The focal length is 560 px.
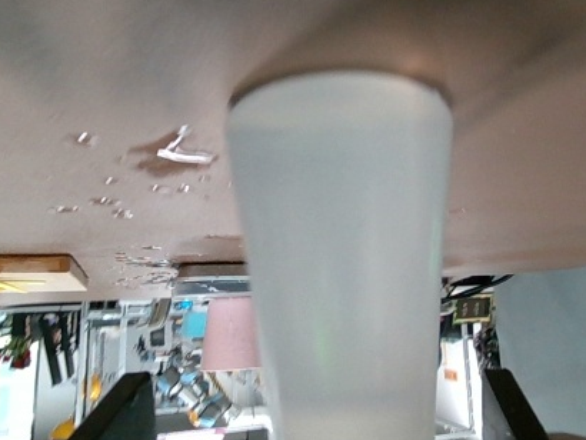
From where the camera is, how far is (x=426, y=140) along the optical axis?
0.170 metres

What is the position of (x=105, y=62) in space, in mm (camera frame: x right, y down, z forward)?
(-45, -38, 137)

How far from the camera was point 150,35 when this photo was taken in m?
0.123

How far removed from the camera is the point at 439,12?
0.368 feet

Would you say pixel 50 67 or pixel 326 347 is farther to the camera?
pixel 326 347

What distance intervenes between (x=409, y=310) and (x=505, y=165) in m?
0.114

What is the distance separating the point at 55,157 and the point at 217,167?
0.202 ft

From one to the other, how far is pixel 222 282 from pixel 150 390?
0.502 metres

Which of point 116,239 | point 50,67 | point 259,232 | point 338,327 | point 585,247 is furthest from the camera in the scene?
point 585,247

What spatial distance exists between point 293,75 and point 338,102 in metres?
0.017

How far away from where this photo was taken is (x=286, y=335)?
17.0 centimetres

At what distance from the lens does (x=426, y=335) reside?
0.169m

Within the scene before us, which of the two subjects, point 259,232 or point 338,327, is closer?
point 338,327

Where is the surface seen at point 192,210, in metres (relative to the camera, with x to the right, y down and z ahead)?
(-0.059, -0.006, 0.339)

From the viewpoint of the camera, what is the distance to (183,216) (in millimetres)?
355

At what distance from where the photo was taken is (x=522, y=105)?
0.168 meters

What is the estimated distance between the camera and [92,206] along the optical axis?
31.5cm

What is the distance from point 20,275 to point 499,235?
44.9 centimetres

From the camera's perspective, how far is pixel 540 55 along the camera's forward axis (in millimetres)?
132

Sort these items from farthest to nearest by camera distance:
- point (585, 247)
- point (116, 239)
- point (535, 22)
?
1. point (585, 247)
2. point (116, 239)
3. point (535, 22)

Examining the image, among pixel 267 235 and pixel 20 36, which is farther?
pixel 267 235

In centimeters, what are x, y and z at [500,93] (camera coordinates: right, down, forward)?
(6.2, -3.8, 15.8)

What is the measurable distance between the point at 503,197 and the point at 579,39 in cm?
21.3
